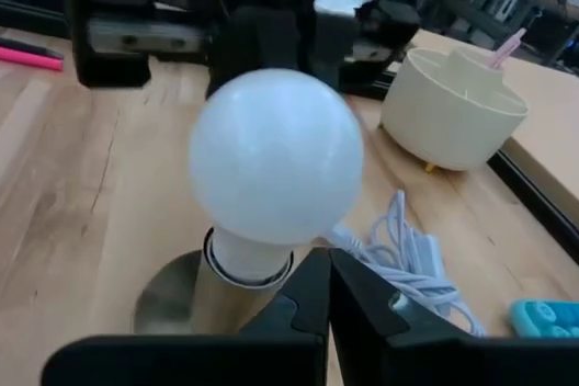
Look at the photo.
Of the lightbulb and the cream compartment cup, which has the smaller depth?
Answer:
lightbulb
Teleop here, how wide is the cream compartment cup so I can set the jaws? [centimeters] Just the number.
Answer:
14.2
